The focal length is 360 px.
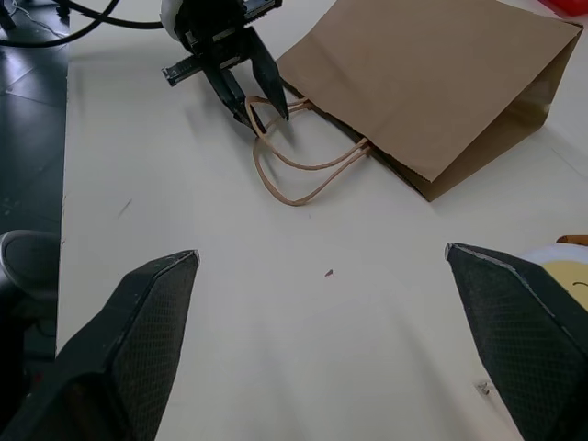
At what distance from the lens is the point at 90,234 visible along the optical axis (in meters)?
0.244

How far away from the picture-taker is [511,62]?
0.252 metres

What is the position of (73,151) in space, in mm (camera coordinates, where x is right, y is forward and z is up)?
(-172, 287, 55)

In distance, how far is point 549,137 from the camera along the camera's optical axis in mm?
303

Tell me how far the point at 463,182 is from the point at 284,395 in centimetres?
19.8

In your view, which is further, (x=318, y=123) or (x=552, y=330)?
(x=318, y=123)

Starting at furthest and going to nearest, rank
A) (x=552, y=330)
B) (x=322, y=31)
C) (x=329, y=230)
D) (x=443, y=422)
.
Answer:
(x=322, y=31) → (x=329, y=230) → (x=443, y=422) → (x=552, y=330)

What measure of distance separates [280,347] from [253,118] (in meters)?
0.161

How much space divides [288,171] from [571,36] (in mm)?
211

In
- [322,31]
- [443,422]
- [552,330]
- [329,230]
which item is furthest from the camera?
[322,31]

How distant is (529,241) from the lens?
0.241m

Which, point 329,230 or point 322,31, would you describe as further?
point 322,31

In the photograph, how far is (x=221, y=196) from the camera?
260 millimetres

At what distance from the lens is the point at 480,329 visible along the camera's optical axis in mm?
86

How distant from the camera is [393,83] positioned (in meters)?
0.286

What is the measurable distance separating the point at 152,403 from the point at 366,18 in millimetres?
345

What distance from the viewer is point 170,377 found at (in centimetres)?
7.9

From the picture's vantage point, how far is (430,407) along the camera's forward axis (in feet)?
0.587

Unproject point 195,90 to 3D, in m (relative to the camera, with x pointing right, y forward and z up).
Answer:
(-0.085, 0.326, 0.117)

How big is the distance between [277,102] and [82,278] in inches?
7.00

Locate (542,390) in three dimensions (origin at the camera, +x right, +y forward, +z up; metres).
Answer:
(0.045, 0.064, -0.031)

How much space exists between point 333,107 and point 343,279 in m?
0.155

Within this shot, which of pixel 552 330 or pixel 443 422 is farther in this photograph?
pixel 443 422
